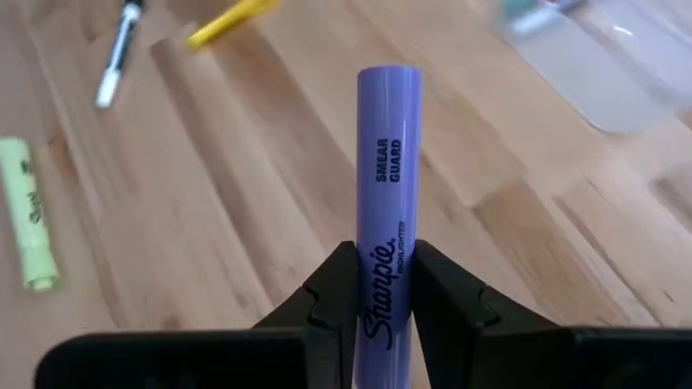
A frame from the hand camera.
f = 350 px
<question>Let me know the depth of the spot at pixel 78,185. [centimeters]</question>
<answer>25.8 centimeters.</answer>
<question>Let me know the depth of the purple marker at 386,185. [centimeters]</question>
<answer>9.0 centimeters.</answer>
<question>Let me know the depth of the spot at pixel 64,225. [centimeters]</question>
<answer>25.1 centimeters.</answer>
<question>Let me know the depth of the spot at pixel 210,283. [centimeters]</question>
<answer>22.2 centimeters.</answer>
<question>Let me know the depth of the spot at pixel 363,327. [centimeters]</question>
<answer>9.3 centimeters.</answer>
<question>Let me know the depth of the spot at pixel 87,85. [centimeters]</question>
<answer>28.4 centimeters.</answer>
